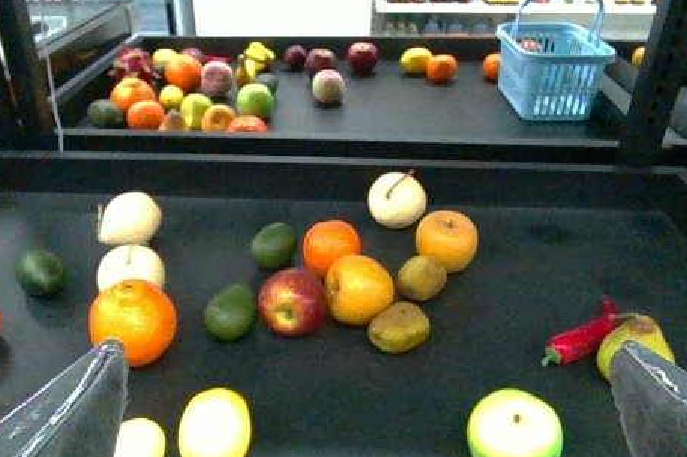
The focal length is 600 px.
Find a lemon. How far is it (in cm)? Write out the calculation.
Pixel: (216, 420)
Edges: (179, 435), (251, 435)
Span in the image = 251 - 179 = 72 px
Physical span: about 6.6 cm
Distance from the camera = focal length * physical span / span in the image = 600 * 6.6 / 72 = 55.0 cm
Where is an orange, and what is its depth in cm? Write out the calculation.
Pixel: (132, 312)
Edges: (97, 298), (170, 341)
Span in the image = sqrt((170 - 97)^2 + (341 - 298)^2) = 85 px
Physical span: about 9.4 cm
Distance from the camera = focal length * physical span / span in the image = 600 * 9.4 / 85 = 66.4 cm
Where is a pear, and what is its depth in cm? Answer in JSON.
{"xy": [639, 327], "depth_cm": 62.4}
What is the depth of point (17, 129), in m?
1.049
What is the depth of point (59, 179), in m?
1.039
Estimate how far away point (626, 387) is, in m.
0.097
